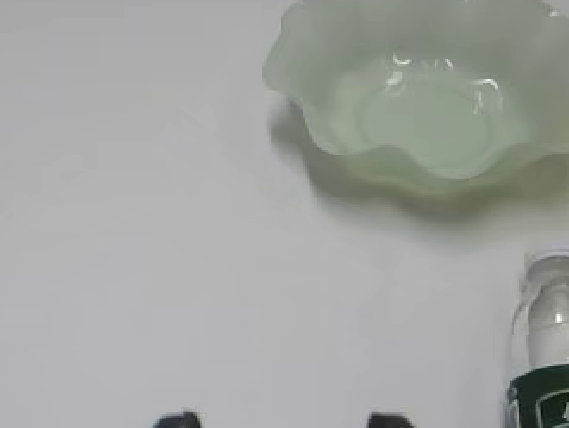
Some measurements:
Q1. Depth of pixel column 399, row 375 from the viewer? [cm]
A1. 42.5 centimeters

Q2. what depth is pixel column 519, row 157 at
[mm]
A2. 494 millimeters

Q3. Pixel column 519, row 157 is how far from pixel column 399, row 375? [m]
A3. 0.153 meters

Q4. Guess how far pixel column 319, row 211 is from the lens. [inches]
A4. 20.0 inches

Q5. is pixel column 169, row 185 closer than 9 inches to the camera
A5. nope

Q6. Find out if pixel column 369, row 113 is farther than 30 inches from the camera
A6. nope

